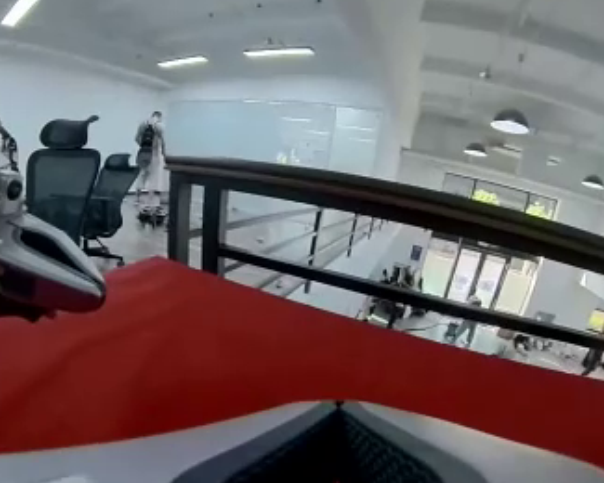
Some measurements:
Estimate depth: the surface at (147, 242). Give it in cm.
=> 334.9
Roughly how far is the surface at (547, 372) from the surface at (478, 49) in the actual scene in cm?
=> 520.9
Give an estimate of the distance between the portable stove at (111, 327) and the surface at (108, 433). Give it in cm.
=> not in the image
